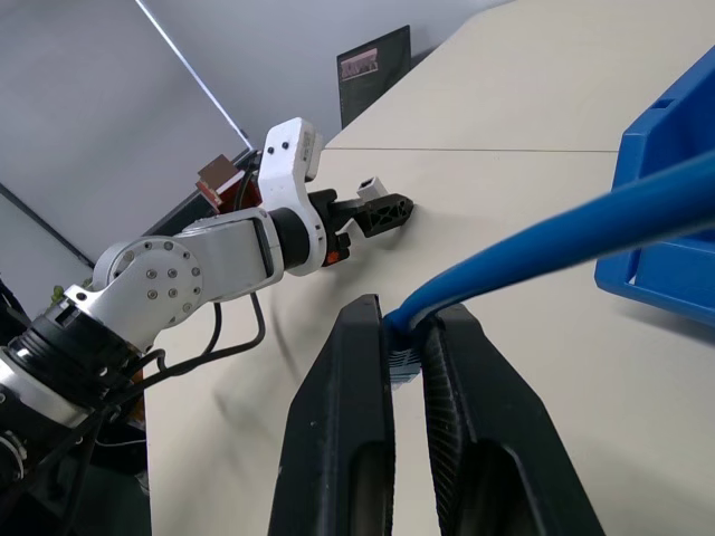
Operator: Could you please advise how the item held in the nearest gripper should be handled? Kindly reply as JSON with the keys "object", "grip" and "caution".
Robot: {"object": "long blue item", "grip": "keep it held firmly between both fingers without squeezing harder than needed", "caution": "move slowly so its free length does not knock into anything nearby"}
Operator: Using depth, how far is the point at column 371, row 184 from point column 350, row 94? Reply in plain English.
Robot: A straight line from the point at column 371, row 184 to point column 350, row 94 would be 31.0 inches long.
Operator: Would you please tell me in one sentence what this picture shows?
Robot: A wrist camera's view of a black gripper holding a long blue item over a pale table, with another robot arm working nearby.
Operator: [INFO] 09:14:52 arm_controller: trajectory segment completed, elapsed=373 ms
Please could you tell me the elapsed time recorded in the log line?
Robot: 373 ms
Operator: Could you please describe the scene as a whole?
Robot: The scene is a pale tabletop seen at a tilt, with black gripper fingers in the foreground. A white and black robot arm reaches in from the left with dark cables running along it, and part of a blue plastic container is visible on the right. Behind the table are a grey surface and a few dark items.
